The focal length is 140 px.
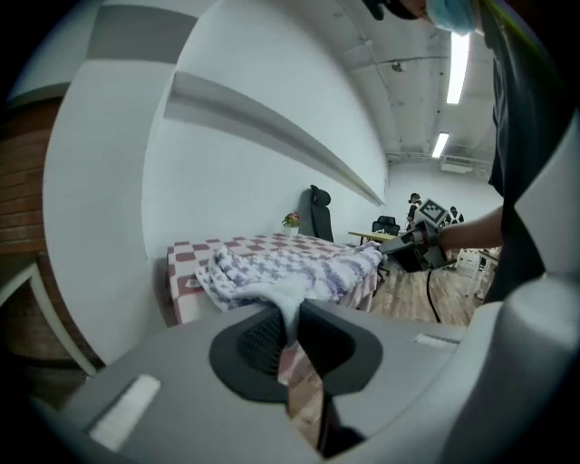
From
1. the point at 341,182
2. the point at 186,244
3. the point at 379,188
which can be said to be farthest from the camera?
the point at 379,188

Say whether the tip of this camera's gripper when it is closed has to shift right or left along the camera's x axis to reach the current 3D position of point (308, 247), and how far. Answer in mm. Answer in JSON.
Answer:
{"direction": "right", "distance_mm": 87}

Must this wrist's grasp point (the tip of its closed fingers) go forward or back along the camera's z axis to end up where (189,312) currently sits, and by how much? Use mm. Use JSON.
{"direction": "forward", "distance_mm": 72}

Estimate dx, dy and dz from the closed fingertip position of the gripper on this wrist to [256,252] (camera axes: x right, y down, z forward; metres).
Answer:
(-0.134, 0.031, 0.414)

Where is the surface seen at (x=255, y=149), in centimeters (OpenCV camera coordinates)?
(-20.8, -50.1, 75.2)

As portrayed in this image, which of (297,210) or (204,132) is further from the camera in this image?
(297,210)

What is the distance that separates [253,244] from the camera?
0.625 metres

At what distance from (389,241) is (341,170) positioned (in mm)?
1564

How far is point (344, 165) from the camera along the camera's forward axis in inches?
53.66

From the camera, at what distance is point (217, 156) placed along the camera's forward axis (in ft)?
1.991

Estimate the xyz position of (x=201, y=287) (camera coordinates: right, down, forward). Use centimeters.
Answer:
(-18.8, 12.3, 25.4)

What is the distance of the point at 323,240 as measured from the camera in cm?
84.7

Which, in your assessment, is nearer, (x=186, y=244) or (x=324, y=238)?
(x=186, y=244)

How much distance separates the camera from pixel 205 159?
1.869 ft

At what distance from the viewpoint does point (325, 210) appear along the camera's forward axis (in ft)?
4.279

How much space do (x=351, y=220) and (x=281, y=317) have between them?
225.9 centimetres

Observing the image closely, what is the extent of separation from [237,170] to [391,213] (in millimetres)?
4611

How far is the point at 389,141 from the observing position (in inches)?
109.51

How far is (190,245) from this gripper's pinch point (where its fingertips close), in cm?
56.5

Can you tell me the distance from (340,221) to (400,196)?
3.409 meters

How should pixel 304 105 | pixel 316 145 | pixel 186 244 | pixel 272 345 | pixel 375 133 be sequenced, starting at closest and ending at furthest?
1. pixel 272 345
2. pixel 186 244
3. pixel 304 105
4. pixel 316 145
5. pixel 375 133

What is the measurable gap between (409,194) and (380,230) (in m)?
2.644

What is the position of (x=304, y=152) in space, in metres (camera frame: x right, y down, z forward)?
(0.126, -0.662, 1.063)

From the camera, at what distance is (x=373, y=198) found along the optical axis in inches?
117.49

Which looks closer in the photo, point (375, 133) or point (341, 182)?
point (341, 182)

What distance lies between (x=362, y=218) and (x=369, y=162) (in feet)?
3.547

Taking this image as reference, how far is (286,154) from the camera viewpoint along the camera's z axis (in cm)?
93.6
